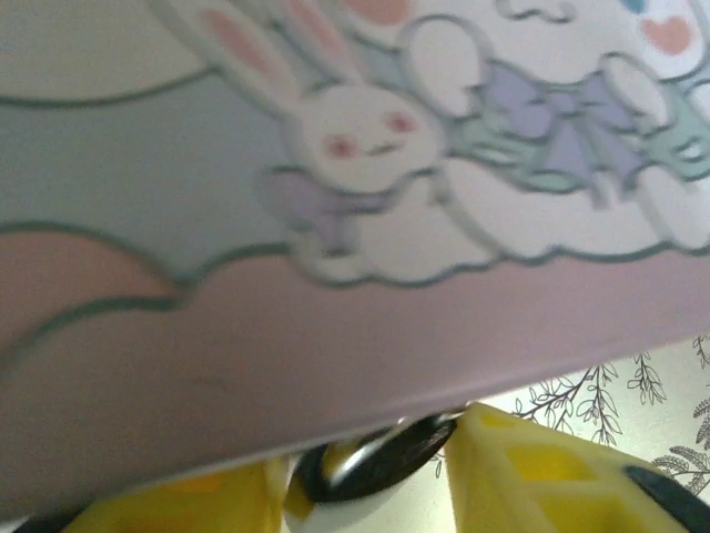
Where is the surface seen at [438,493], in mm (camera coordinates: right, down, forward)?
(20, 56, 106)

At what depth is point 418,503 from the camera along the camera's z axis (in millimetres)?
104

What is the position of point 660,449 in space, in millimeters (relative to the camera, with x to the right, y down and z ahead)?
(92, 56, 131)

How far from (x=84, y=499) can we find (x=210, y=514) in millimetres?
15

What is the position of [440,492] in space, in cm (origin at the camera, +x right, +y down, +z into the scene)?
(2.0, 5.6, 10.6)

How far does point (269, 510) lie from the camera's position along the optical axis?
77 mm

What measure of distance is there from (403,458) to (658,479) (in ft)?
0.142

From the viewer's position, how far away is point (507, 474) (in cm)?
6.2

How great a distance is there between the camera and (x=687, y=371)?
0.469 ft

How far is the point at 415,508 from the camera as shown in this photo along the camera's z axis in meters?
0.103

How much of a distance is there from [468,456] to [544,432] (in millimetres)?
14

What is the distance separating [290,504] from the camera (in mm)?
83

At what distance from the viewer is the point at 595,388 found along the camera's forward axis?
0.129m

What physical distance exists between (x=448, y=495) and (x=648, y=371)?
8.1 cm

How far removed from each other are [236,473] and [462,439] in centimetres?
4.0

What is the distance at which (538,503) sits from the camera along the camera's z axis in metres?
0.056

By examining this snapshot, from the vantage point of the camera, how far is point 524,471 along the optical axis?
2.87 inches
